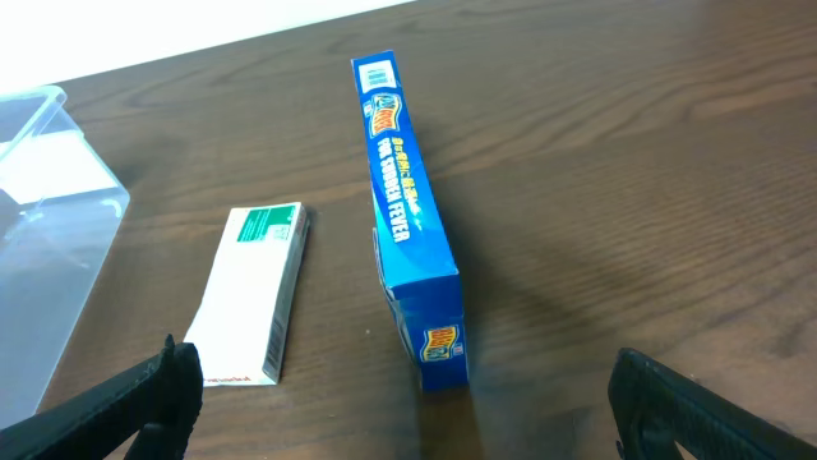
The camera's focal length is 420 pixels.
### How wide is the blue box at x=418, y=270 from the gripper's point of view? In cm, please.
2.5 centimetres

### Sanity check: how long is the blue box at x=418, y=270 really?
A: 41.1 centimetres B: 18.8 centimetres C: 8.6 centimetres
B

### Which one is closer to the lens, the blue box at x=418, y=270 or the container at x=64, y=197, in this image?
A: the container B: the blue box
B

